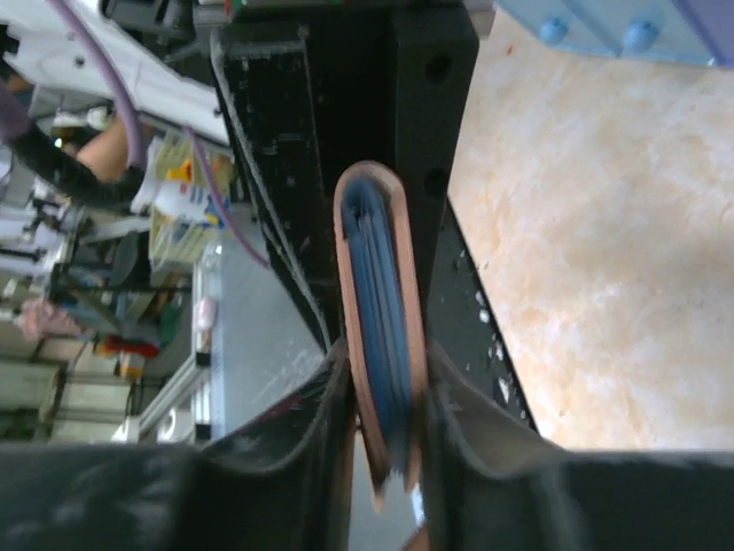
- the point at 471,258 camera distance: 0.42 meters
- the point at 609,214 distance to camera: 0.33 meters
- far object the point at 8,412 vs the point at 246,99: The point at 8,412
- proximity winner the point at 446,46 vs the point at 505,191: The point at 446,46
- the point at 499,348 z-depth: 0.37 meters
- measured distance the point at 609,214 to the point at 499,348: 0.13 meters
